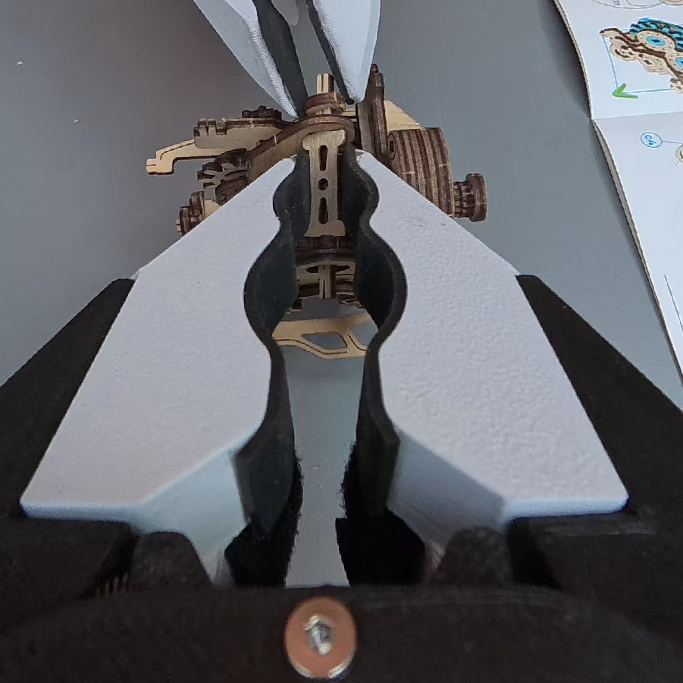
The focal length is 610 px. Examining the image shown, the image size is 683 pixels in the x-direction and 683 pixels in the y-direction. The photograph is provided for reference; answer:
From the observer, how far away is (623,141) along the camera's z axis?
0.767ft

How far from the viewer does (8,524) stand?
67mm

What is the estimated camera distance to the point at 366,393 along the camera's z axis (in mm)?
80

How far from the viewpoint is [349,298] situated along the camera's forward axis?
155mm

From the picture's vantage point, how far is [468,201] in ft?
0.504

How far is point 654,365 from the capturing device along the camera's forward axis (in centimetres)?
21.2

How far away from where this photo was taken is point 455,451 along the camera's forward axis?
0.242 ft

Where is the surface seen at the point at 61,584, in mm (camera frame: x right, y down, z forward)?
(-26, 21, 63)

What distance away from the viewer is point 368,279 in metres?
0.104

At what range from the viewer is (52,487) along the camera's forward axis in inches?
2.76

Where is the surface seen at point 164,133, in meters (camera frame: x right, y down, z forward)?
(-0.075, -0.090, 0.243)
